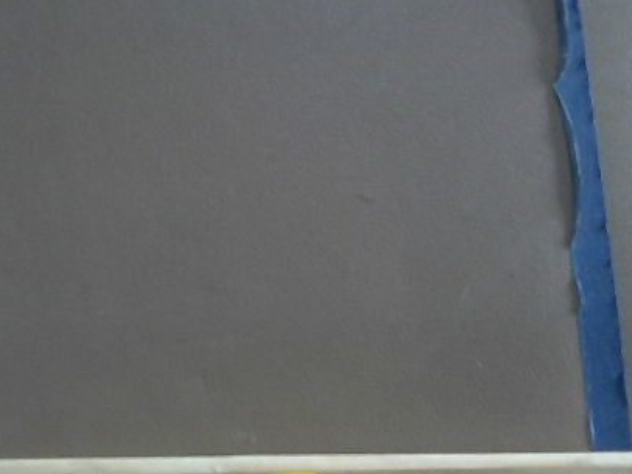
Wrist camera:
**Question:** Give the depth of pixel column 173, row 234 relative to the camera. I need it in cm. A rough figure will do.
**Answer:** In camera coordinates, pixel column 173, row 234 has a depth of 19cm.

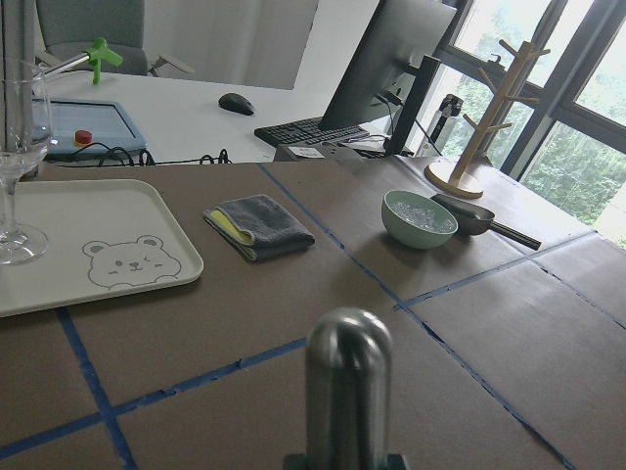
**Question:** Give the depth of pixel column 79, row 338 relative to the camera. I need it in cm. A rough figure will do.
**Answer:** In camera coordinates, pixel column 79, row 338 has a depth of 43cm.

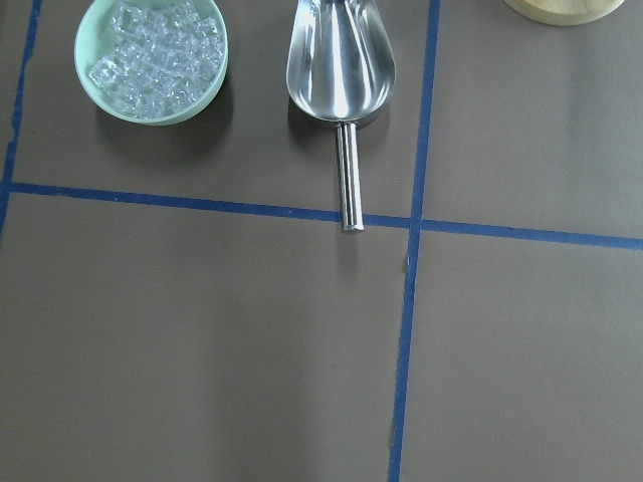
**Question:** Give the depth of pixel column 182, row 19 relative to the camera. I need it in cm. A rough figure will do.
**Answer:** In camera coordinates, pixel column 182, row 19 has a depth of 42cm.

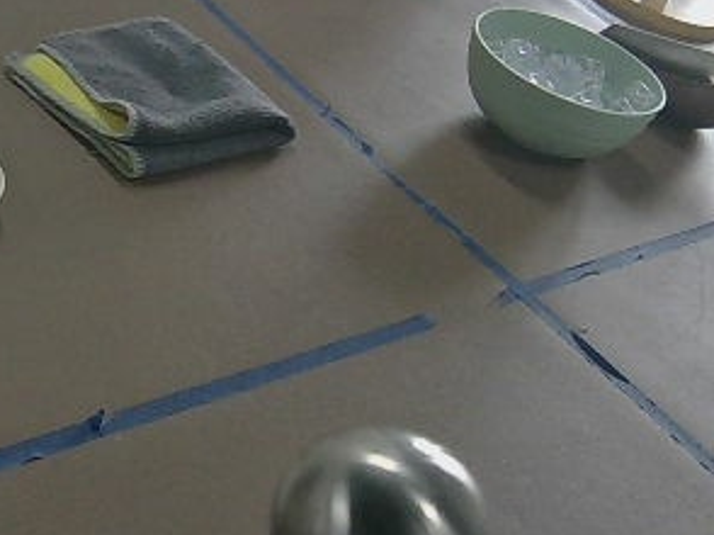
**Question:** Give the depth of pixel column 392, row 190 relative to the camera. I need it in cm. A rough figure will do.
**Answer:** In camera coordinates, pixel column 392, row 190 has a depth of 66cm.

